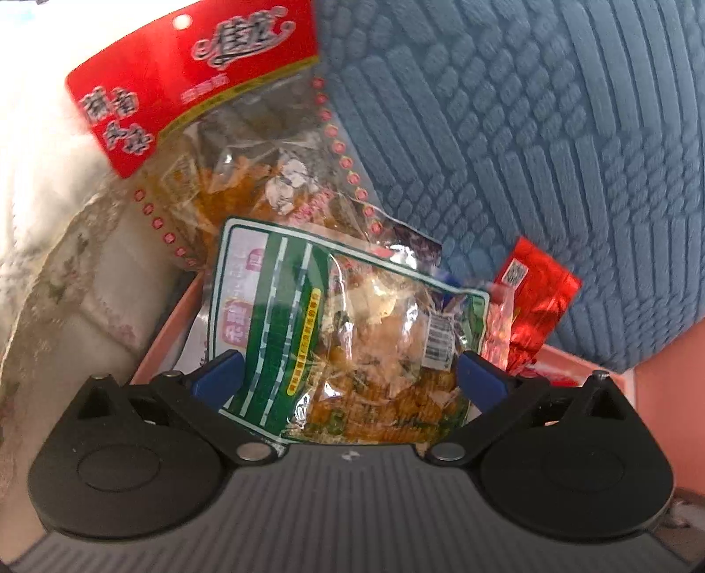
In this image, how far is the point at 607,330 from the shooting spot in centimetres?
14.3

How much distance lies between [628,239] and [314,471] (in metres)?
0.144

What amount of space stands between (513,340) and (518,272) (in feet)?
0.115

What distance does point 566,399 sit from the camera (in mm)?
73

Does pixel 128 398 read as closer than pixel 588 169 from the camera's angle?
Yes

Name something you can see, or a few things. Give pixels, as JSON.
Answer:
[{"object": "red header card", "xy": [189, 75]}]

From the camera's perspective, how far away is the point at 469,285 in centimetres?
15.0

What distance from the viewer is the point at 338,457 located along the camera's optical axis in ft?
0.189

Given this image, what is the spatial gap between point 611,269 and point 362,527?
0.483 feet

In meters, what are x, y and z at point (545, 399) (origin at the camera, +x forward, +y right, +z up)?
(0.076, 0.054, -0.035)

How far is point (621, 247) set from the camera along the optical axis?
108 millimetres

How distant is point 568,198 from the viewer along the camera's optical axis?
107mm

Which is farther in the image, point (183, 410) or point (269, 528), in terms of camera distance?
point (183, 410)

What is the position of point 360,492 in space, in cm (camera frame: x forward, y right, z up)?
(4.9, 0.1, -3.8)

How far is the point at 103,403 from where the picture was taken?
6.9 cm

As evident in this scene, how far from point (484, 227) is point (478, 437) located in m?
0.094

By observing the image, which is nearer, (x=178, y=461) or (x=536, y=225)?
(x=178, y=461)

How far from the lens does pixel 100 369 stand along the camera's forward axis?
4.24 inches
